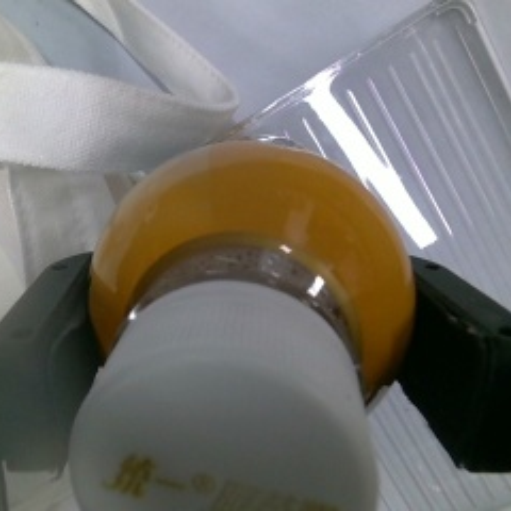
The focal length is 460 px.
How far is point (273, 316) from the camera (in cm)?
6.1
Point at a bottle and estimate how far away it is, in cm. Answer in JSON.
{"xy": [252, 297], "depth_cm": 6.4}
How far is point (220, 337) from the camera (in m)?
0.055
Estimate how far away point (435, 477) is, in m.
0.256
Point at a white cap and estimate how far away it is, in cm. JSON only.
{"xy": [222, 424], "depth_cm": 5.3}
